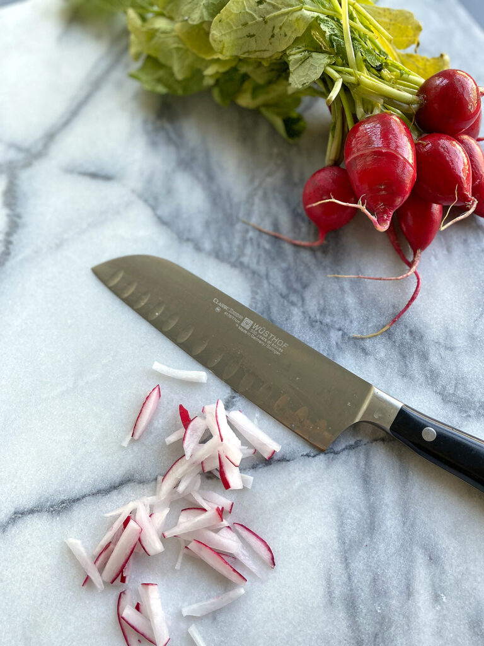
closest between the spot at pixel (98, 547) and the spot at pixel (449, 242): the spot at pixel (98, 547)
the sliced radish piece @ (122, 552) z-depth: 32.0 centimeters
farther from viewpoint the spot at pixel (218, 458) vs the spot at pixel (43, 5): the spot at pixel (43, 5)
